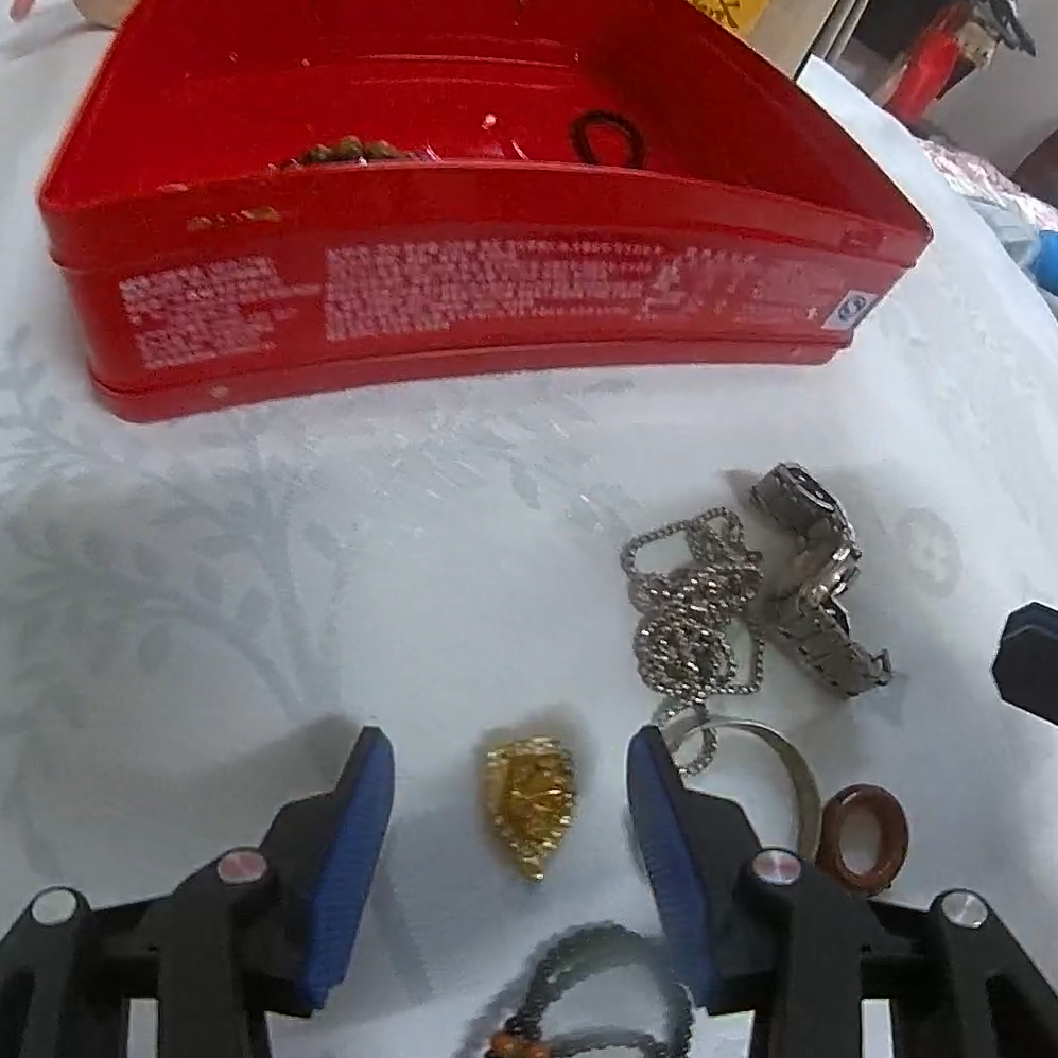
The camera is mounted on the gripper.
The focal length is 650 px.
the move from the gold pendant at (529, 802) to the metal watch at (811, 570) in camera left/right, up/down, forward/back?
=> Right 72 millimeters / up 48 millimeters / forward 26 millimeters
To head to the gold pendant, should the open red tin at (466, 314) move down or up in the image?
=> Down
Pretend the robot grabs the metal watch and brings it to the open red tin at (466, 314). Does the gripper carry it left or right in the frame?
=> Left
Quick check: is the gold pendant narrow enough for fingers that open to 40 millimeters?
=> Yes
